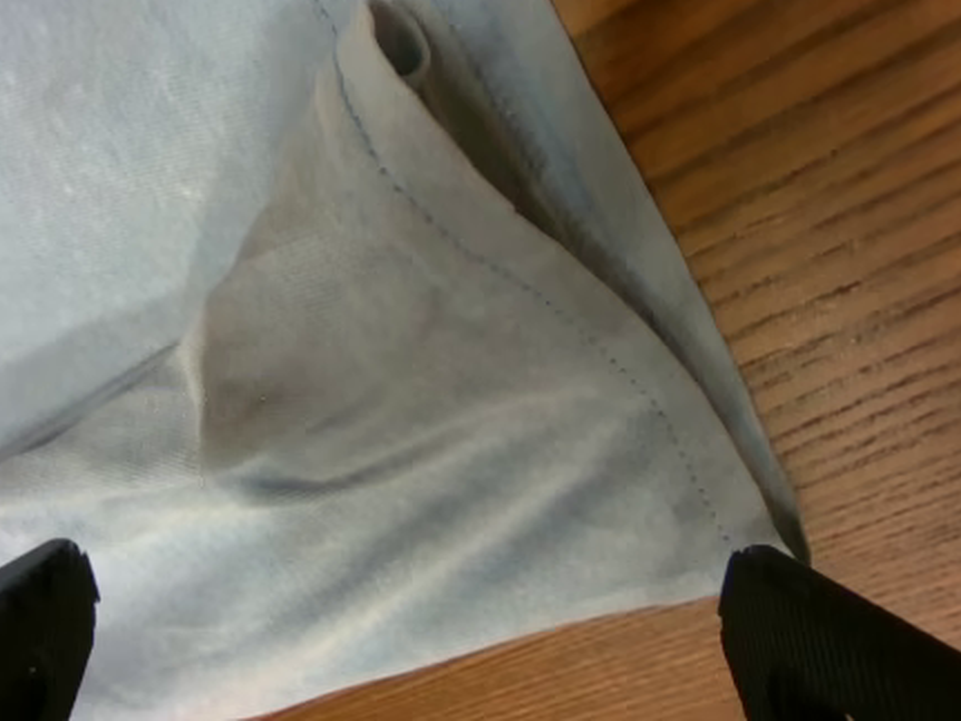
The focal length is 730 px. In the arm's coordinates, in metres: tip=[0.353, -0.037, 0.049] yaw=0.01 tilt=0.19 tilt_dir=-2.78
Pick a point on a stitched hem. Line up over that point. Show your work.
Stitched hem: at (591, 342)
Where the gripper would land: (452, 383)
Offset right in the image ≈ 0.025 m
Offset up in the image ≈ 0.009 m
Image right, in the arm's axes = (cos(yaw), sin(yaw)) = (cos(0.01), sin(0.01)) = (1.000, 0.010)
Image up, in the arm's axes = (-sin(yaw), cos(yaw)) = (-0.010, 1.000)
Move = offset right × image right + offset up × image up = 0.025 × (1.000, 0.010) + 0.009 × (-0.010, 1.000) = (0.025, 0.009) m
Goal = tip + move = (0.353, -0.037) + (0.025, 0.009) = (0.378, -0.028) m
Distance to move = √(0.025² + 0.009²) = 0.027 m
Lined up before the move (within 0.02 m)? 0.027 ≥ 0.02, so no
